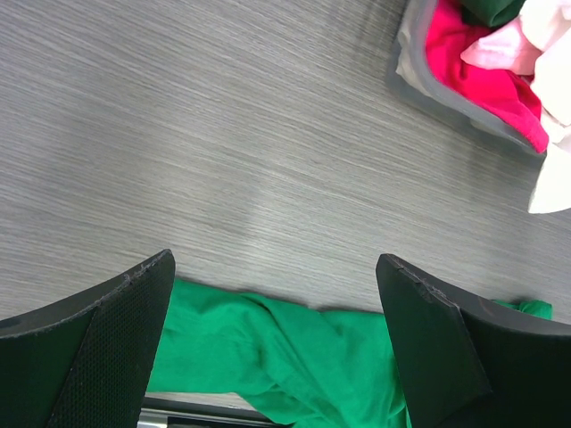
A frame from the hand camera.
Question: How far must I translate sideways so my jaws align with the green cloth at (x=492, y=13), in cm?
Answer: right by 17.3 centimeters

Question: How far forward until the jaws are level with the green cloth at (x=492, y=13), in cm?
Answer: 22.3 centimeters

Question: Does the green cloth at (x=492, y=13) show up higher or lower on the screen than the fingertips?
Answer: higher

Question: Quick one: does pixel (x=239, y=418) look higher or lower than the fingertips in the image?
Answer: lower

